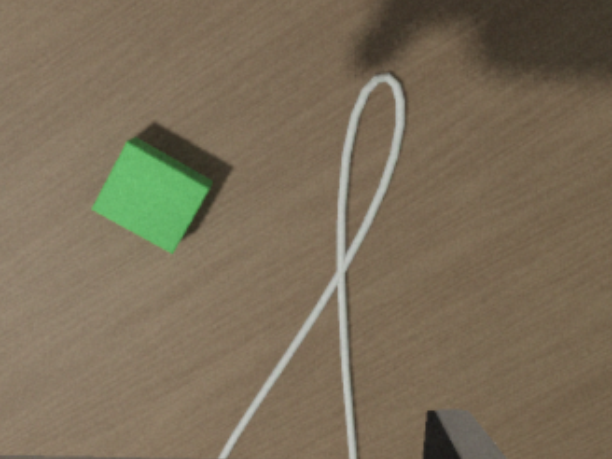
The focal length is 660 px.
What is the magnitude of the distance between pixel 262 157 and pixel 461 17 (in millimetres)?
112

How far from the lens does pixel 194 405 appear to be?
35.6 cm

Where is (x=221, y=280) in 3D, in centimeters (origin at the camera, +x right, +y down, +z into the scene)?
(-4.4, 2.7, 34.0)

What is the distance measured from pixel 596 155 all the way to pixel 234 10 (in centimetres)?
18.8

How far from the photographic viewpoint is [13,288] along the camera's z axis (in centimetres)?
33.4

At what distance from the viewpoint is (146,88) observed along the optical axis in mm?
315

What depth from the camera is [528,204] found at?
13.41 inches

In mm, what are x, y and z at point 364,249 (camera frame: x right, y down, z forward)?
(29, 10, 341)

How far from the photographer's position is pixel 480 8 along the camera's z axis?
317 millimetres

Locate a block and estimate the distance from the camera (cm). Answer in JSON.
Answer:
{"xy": [152, 194], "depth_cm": 30.6}

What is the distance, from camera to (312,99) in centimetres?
32.1

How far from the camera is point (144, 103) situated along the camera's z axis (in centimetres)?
31.6

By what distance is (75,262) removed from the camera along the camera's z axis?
0.333m
